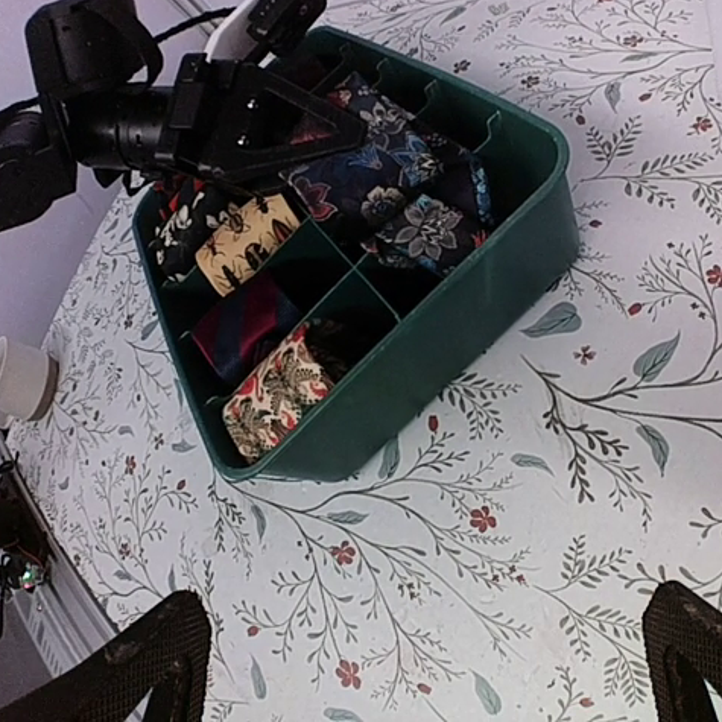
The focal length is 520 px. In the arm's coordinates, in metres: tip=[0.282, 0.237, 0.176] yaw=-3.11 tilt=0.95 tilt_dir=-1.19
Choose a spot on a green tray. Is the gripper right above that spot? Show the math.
Green tray: at (437, 323)
Where the gripper would land: (576, 585)
Error right in the picture ≈ -0.037 m
Error up in the picture ≈ 0.119 m
Picture right, in the arm's axes = (cos(yaw), sin(yaw)) = (cos(-3.11), sin(-3.11)) = (-1.000, -0.032)
Picture up, in the arm's axes = (-sin(yaw), cos(yaw)) = (0.032, -1.000)
Move = error right * picture right + error up * picture up = -0.037 * (-1.000, -0.032) + 0.119 * (0.032, -1.000) = (0.041, -0.118) m
Goal = tip + move = (0.282, 0.237) + (0.041, -0.118) = (0.323, 0.119) m
Distance to move = sqrt(0.041^2 + (-0.118)^2) = 0.125 m
Lined up (within 0.02 m)? 0.125 >= 0.02, so no
